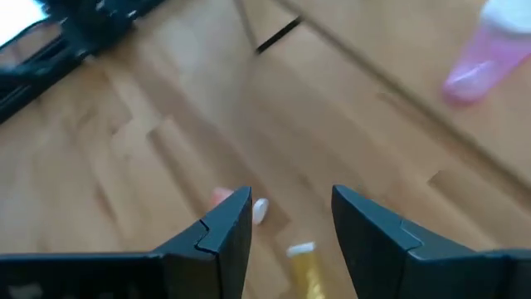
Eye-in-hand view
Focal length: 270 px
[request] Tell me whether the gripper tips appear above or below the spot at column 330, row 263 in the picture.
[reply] above
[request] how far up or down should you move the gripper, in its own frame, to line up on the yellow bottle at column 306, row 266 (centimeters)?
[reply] down by 15.8
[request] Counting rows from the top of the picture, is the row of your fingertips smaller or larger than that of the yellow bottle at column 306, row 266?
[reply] smaller
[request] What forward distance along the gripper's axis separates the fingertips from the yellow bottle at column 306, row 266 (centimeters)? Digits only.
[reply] 12.4
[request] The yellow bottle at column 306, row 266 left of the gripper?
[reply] no
